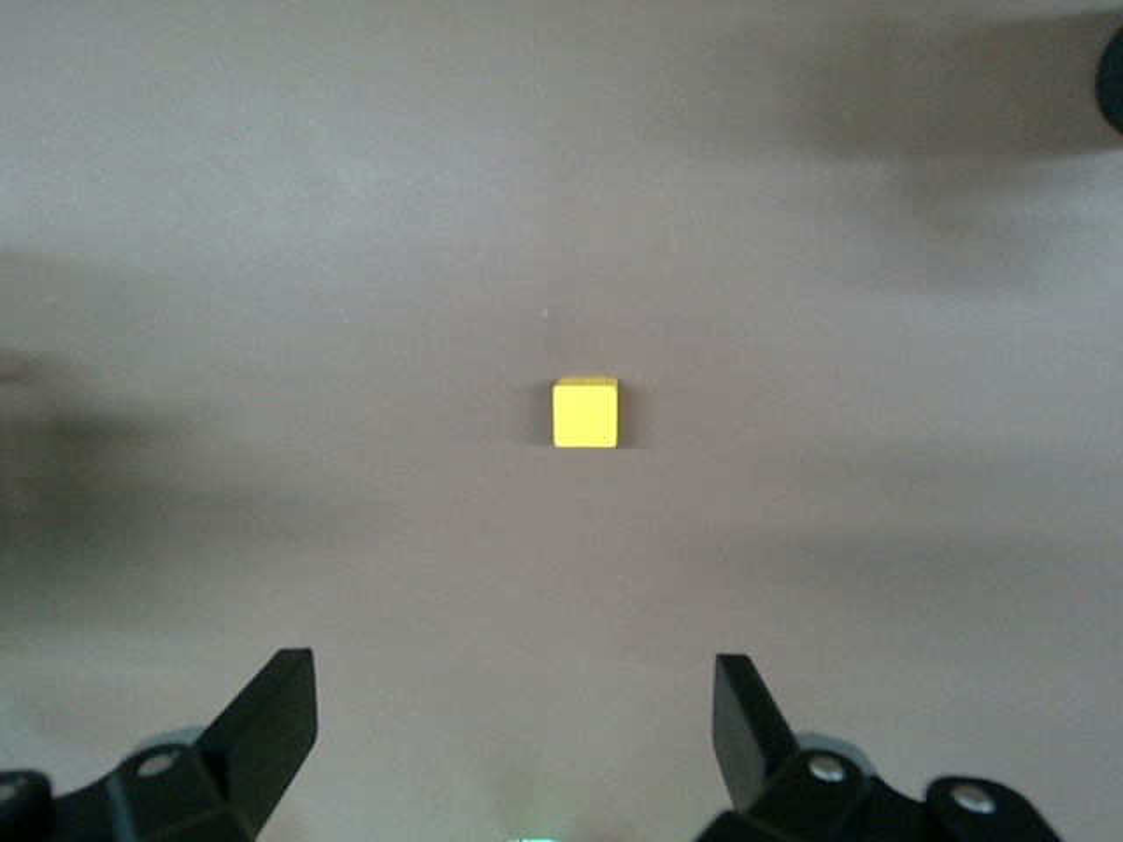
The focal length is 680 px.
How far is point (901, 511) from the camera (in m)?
0.570
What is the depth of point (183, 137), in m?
0.568
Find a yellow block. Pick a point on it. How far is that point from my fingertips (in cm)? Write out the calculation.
Where the fingertips would meet: pixel (521, 670), depth ~ 16.4 cm
Yellow block: pixel (583, 411), depth ~ 53.4 cm
Forward = object depth - fingertip depth = 53.4 - 16.4 = 37.0 cm
Right of the fingertips ~ 2.4 cm
Down from the fingertips ~ -6.9 cm
Distance = sqrt(forward**2 + right**2 + down**2) = sqrt(37.0**2 + 2.4**2 + (-6.9)**2) = 37.7 cm
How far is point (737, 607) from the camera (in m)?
0.602
